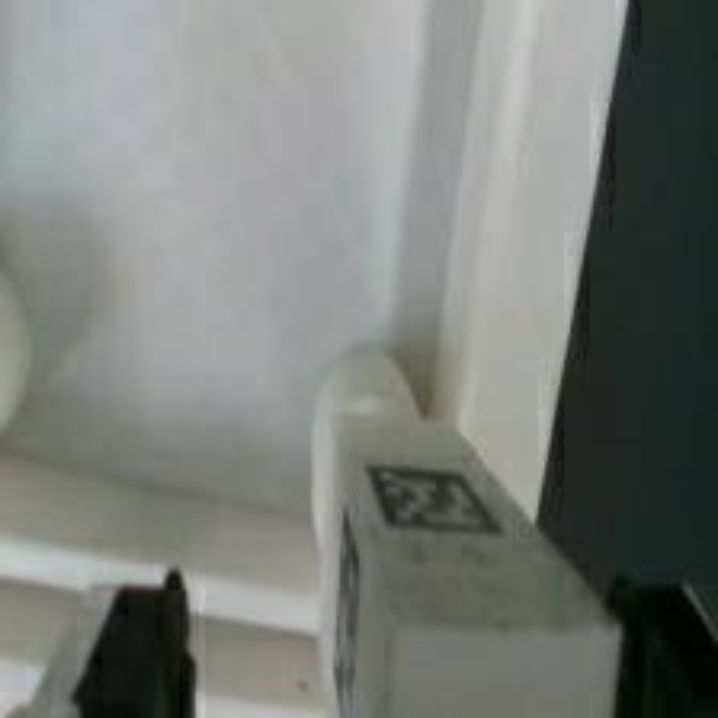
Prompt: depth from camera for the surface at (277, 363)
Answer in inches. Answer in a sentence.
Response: In camera coordinates, the surface at (277, 363) has a depth of 6.0 inches.

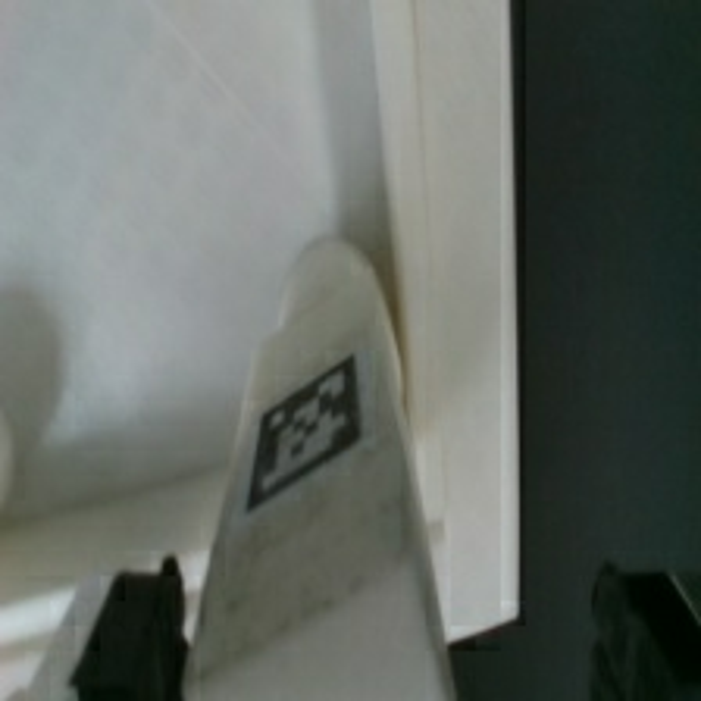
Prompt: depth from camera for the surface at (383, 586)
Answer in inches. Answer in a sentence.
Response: In camera coordinates, the surface at (383, 586) has a depth of 2.5 inches.

